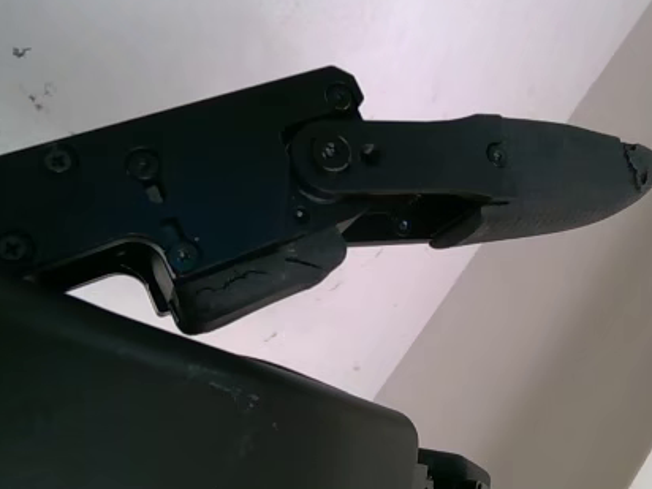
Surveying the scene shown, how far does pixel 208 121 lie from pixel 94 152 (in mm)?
15

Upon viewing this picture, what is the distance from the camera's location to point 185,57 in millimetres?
284

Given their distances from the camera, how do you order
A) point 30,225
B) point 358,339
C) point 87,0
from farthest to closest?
1. point 358,339
2. point 87,0
3. point 30,225

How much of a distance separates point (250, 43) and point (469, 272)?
326 millimetres

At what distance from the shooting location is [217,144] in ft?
0.275

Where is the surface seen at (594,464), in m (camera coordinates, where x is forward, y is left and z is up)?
(0.525, -0.236, -0.194)

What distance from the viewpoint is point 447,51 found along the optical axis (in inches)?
16.07

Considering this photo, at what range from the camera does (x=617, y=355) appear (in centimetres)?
53.5

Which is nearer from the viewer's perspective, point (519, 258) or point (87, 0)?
point (87, 0)

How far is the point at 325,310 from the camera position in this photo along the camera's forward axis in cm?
42.1

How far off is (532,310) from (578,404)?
0.092 m

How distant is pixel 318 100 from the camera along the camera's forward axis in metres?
0.091

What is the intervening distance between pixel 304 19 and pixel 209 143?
257mm

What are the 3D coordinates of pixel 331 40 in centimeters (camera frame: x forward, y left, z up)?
(33.8, -0.3, 11.0)

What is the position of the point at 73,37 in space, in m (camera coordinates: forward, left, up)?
(0.248, 0.097, 0.080)

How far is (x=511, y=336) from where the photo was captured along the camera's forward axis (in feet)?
1.795

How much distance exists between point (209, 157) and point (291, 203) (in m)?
0.012

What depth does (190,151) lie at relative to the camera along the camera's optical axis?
3.24 inches

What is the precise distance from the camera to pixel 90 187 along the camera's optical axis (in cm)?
7.7

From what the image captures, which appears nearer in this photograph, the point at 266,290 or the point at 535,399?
the point at 266,290

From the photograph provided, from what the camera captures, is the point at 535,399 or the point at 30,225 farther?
the point at 535,399

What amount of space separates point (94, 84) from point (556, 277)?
42.9 centimetres

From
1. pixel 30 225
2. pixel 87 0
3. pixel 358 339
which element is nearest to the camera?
pixel 30 225
